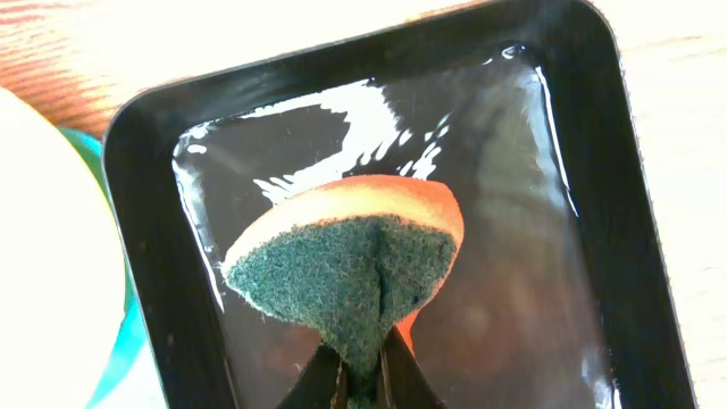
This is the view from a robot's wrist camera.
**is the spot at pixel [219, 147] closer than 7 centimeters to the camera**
no

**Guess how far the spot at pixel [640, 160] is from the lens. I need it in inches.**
5 inches

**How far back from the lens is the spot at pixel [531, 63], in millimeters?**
161 millimeters

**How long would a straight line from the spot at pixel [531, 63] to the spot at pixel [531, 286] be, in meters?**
0.10 meters

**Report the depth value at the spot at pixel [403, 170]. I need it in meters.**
0.17 meters

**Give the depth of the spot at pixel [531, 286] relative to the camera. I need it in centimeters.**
17 centimeters

